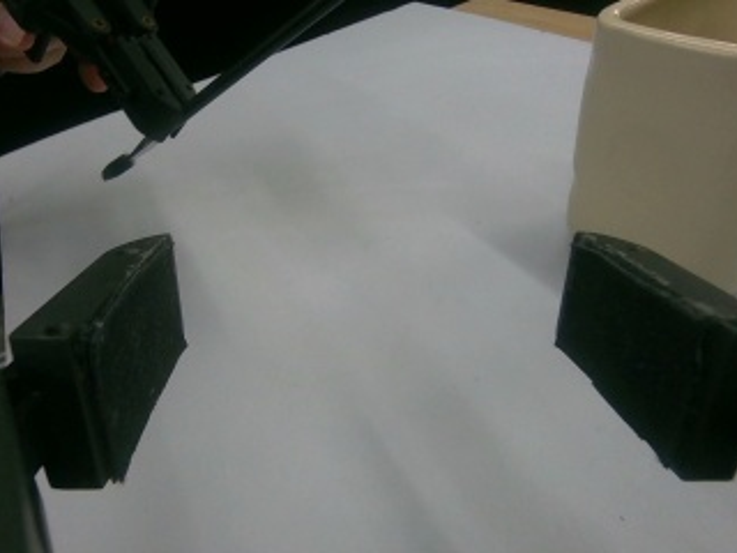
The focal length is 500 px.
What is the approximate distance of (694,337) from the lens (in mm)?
73

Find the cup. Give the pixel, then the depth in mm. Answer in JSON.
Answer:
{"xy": [703, 127], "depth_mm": 177}

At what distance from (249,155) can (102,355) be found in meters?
0.335

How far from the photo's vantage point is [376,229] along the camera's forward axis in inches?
11.60

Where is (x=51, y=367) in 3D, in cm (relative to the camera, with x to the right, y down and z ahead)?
(-4.2, 1.2, 6.3)

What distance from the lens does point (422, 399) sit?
20.7 cm

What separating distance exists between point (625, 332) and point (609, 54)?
0.148 m

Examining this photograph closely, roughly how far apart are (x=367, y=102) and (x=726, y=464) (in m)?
0.388

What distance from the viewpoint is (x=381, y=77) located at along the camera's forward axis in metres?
0.451

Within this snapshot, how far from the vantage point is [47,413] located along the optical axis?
2.56 inches

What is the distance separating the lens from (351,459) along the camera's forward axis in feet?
0.629

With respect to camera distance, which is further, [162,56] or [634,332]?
[162,56]

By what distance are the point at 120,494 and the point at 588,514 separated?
6.77 inches

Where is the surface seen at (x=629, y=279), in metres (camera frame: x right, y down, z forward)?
(0.043, 0.001, 0.085)

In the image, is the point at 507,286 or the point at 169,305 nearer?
the point at 169,305

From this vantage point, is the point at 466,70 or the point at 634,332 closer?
the point at 634,332

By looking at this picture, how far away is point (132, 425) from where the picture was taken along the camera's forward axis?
0.248ft

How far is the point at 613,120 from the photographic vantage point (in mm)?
203
